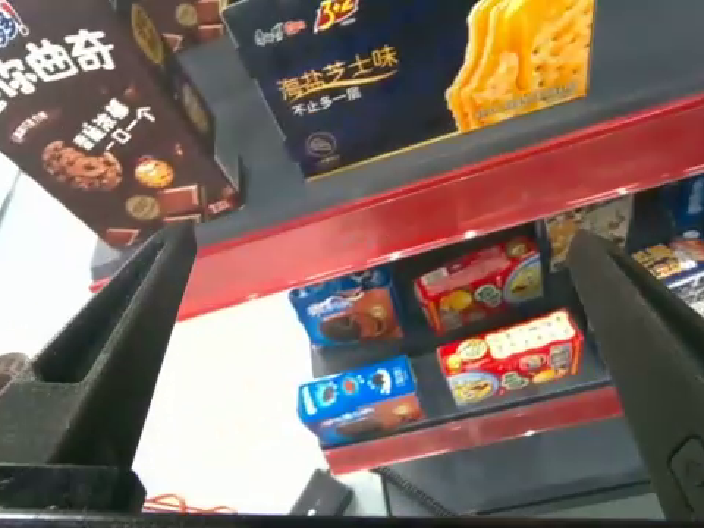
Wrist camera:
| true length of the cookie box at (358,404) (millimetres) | 129 |
